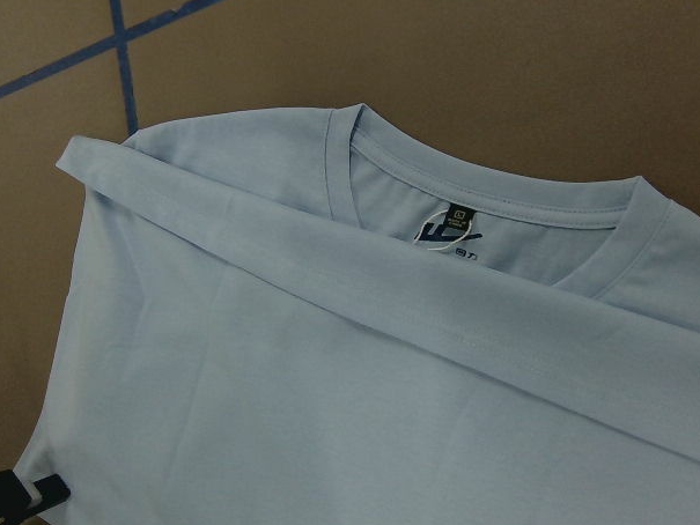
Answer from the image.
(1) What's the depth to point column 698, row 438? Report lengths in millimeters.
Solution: 259
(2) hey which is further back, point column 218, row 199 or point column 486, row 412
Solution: point column 218, row 199
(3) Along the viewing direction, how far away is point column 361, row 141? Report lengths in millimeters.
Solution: 330
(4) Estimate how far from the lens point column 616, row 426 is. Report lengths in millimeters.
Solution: 275
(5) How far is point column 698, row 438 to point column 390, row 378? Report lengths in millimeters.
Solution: 158
